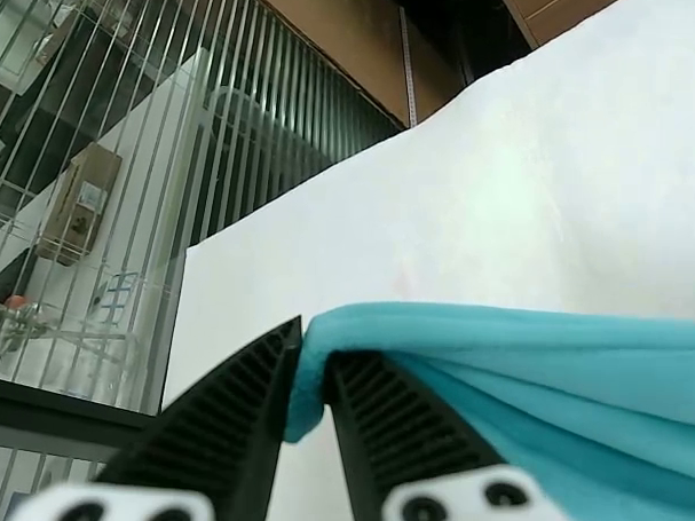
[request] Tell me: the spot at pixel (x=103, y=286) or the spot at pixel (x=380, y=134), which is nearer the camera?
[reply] the spot at pixel (x=103, y=286)
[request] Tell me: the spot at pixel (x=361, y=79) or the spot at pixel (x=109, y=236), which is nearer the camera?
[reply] the spot at pixel (x=109, y=236)
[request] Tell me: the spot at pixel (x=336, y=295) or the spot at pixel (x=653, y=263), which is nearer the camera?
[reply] the spot at pixel (x=653, y=263)
